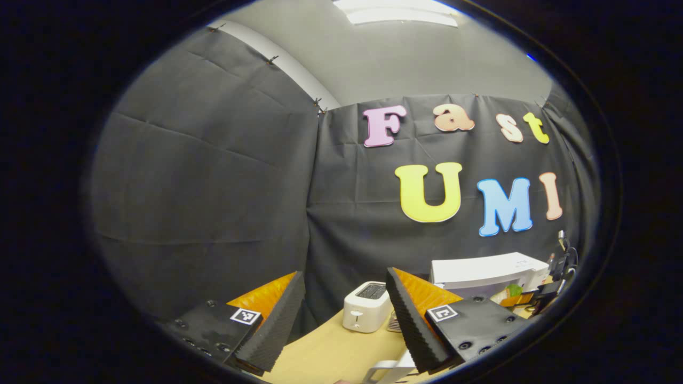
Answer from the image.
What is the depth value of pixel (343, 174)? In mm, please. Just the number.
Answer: 989
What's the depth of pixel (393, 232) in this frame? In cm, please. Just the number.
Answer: 77.6
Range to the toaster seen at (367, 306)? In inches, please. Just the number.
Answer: 16.6
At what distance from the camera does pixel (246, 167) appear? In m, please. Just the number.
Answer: 0.639
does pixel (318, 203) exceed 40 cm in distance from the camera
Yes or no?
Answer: Yes
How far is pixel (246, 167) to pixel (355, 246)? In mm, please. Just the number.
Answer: 667
